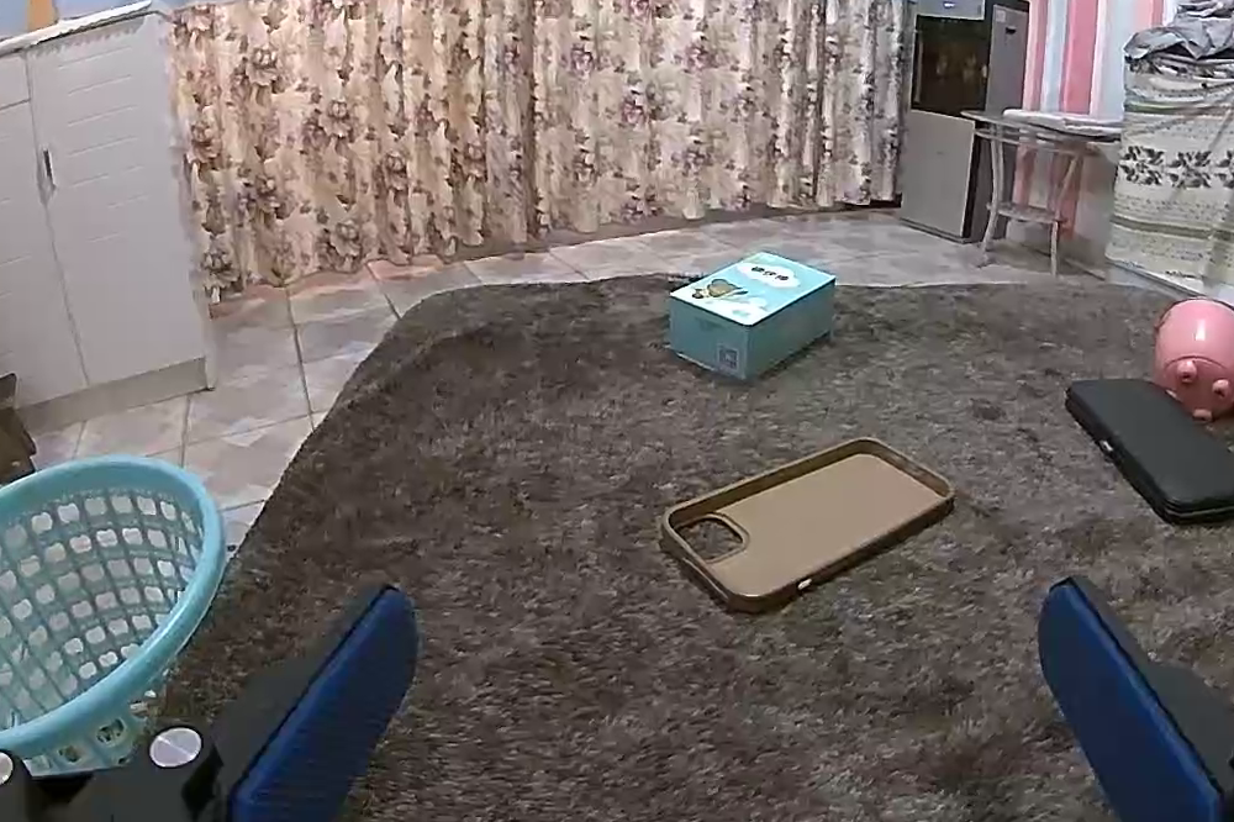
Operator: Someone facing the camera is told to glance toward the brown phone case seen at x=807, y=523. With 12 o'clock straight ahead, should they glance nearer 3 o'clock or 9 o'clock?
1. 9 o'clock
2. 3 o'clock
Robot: 1. 9 o'clock
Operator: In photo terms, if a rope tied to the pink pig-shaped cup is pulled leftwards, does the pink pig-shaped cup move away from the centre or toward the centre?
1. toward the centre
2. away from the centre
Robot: 1. toward the centre
